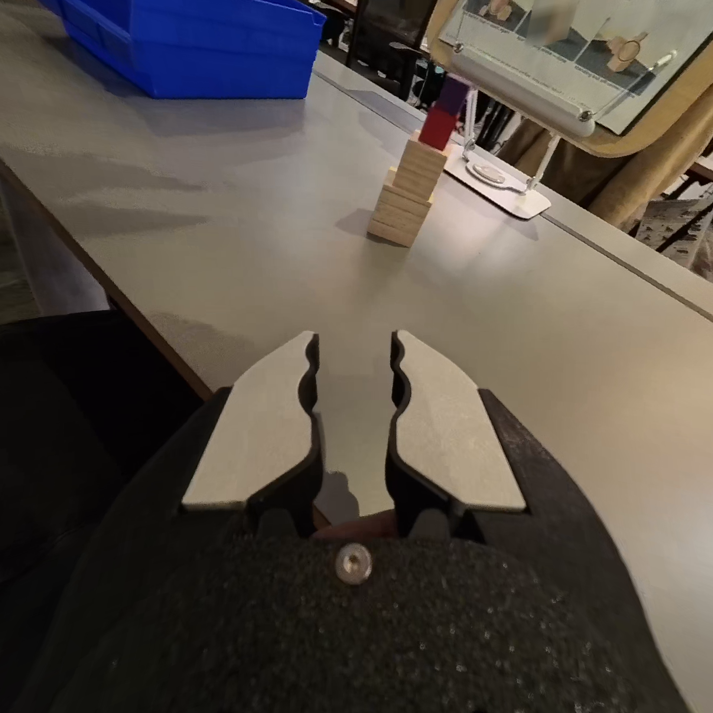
Work out how far the stand near column 497, row 185 is from the camera's viewpoint. I need it in millimeters.
Answer: 509 millimeters.
Tell me how far into the scene the blue bin near column 193, row 46 sits, measured from the camera. I need it in millimeters.
Answer: 351 millimeters.
Of the two, pixel column 316, row 490 and pixel column 676, row 300, which one is farther back?
Answer: Pixel column 676, row 300.
Depth to pixel column 500, row 121, please. I need it in millimeters.
Answer: 2075 millimeters.
For pixel column 203, row 369 and pixel column 49, row 232, which is farther from the camera?
Answer: Pixel column 49, row 232.
